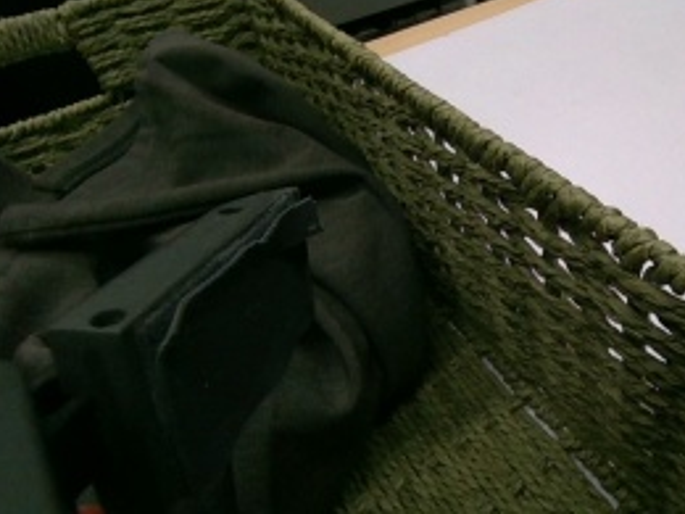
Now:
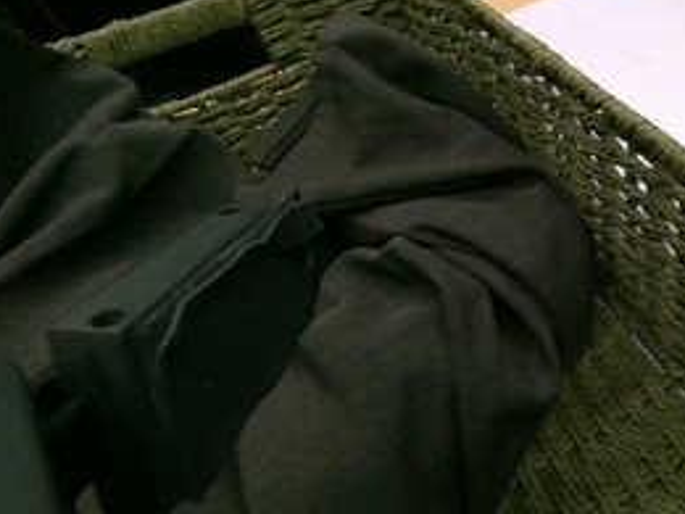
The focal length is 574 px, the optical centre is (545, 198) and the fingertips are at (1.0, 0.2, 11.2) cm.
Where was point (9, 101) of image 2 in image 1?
out of view
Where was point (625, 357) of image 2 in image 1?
[472, 379]
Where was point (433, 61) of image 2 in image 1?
[265, 78]
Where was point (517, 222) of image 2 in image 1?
[334, 230]
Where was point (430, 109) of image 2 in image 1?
[260, 125]
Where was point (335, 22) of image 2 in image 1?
[161, 40]
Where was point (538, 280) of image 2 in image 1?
[348, 288]
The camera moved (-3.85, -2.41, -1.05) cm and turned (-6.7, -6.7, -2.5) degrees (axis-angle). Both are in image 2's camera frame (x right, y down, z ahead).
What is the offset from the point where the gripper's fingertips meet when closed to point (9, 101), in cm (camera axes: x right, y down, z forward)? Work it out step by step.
Same point in image 1: out of view, so can't triangulate
Depth ≈ 23.5 cm
Right of the camera ≈ -22.2 cm
Down from the camera ≈ -4.0 cm
From the fingertips = (right, down, depth) - fingertips = (-22.2, -4.0, 23.5) - (1.0, 0.2, 11.2) = (-23.2, -4.2, 12.3) cm
Between the fingers? no
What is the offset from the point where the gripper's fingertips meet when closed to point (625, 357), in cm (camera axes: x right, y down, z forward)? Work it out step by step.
Same point in image 1: (472, 379)
Lens distortion: small
Corrected for the turn = (472, 379) rotated by (6.7, 6.7, 2.5) degrees = (535, 305)
Disparity in x = 535 - 625 = -90 px
Pixels from centre = 535 - 545 = -10 px
Depth = (focal length × move right - pixels from centre × move ahead) / disparity = (574 × (-3.85) - (-10) × (-1.05)) / (-90) = (-2209.9 - 10.5) / (-90) = -2220.4 / (-90) = 24.7 cm
Right of the camera = (x - centre x) × depth / focal length = (625 - 545) × 24.7 / 574 = 3.4 cm
Down from the camera = (y - centre y) × depth / focal length = (357 - 198) × 24.7 / 574 = 6.8 cm
From the fingertips = (right, down, depth) - fingertips = (3.4, 6.8, 24.7) - (1.0, 0.2, 11.2) = (2.4, 6.6, 13.5) cm
Between the fingers? no
